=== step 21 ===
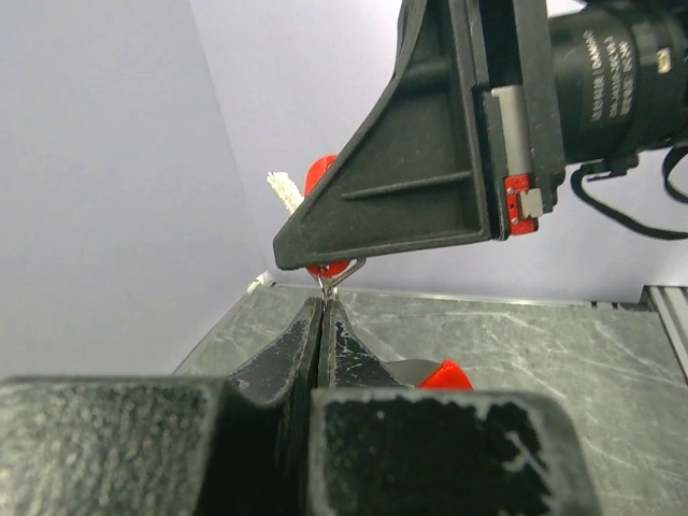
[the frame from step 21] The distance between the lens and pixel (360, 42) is 24.8 inches.
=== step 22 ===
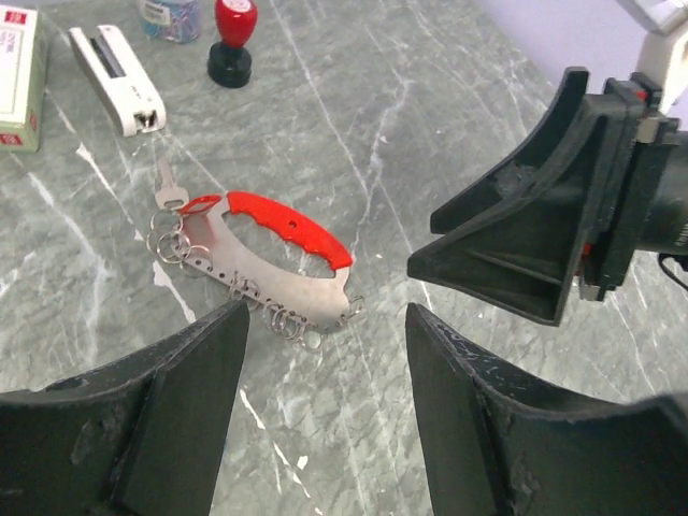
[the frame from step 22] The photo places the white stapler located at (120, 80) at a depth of 13.1 inches.
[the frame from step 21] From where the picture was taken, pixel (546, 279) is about 28.7 inches away.
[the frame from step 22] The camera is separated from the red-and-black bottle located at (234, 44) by 14.6 inches.
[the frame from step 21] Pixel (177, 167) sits 27.0 inches from the camera.
